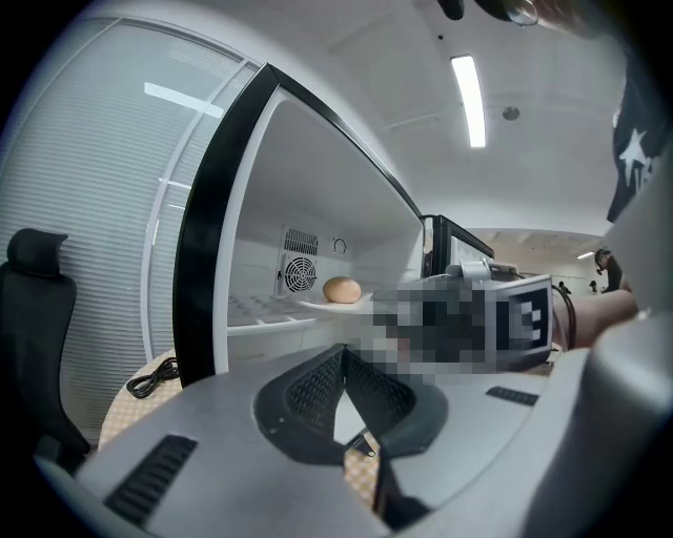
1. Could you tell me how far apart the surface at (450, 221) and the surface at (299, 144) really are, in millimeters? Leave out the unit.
368
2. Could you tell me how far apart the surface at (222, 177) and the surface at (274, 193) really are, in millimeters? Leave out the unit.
180
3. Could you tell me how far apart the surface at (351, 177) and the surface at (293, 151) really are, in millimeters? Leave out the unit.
84
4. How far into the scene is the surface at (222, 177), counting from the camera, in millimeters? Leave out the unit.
70
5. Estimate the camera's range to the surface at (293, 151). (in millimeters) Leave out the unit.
149
